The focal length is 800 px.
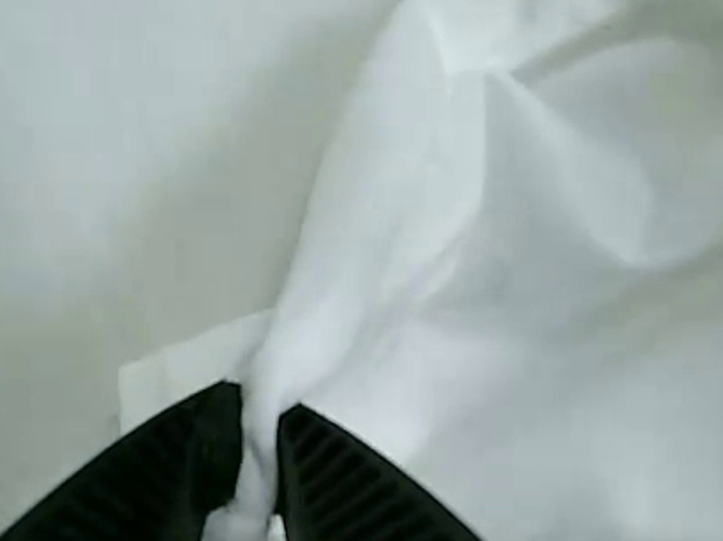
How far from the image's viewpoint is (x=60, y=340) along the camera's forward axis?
0.735ft

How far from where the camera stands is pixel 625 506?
18.4cm

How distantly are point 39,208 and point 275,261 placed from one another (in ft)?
0.237

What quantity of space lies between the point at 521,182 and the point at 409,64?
3.6 centimetres

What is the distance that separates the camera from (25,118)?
0.223 m

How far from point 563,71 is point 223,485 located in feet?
0.395

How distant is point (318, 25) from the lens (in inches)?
8.30

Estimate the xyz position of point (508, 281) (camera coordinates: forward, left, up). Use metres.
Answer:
(0.186, -0.033, -0.002)

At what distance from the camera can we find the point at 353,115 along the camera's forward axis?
17.7 centimetres

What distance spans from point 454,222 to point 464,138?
19 millimetres

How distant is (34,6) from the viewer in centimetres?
22.2

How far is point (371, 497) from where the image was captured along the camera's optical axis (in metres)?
0.103

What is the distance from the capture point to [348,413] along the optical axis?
0.182 metres

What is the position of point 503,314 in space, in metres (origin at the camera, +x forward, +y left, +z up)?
(0.187, -0.032, -0.010)

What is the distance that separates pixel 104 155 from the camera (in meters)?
0.220

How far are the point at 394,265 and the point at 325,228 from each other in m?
0.019

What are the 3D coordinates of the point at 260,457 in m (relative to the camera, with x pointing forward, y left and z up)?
(0.129, 0.016, -0.030)
